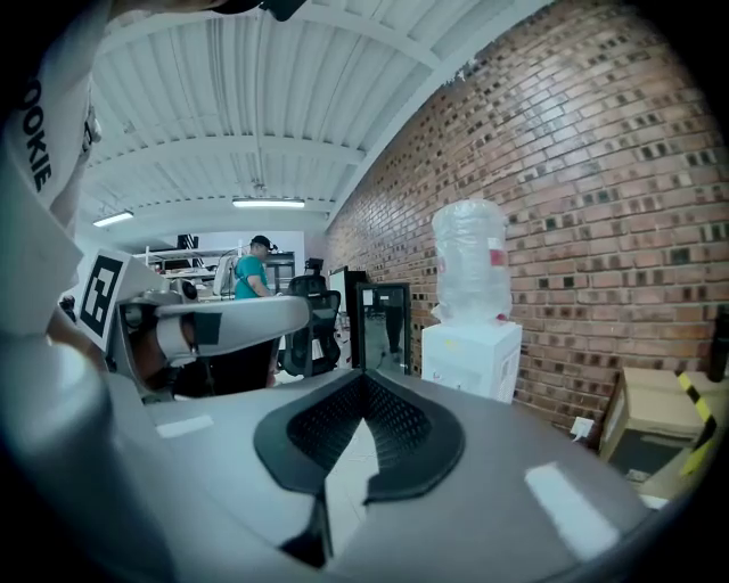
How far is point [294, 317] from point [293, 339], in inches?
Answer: 49
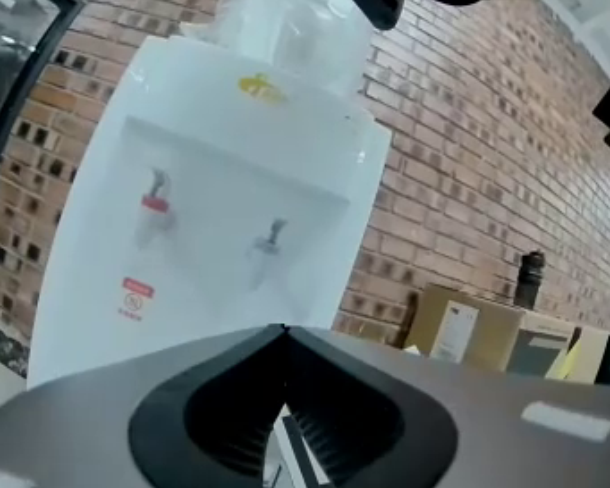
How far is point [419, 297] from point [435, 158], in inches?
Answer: 16
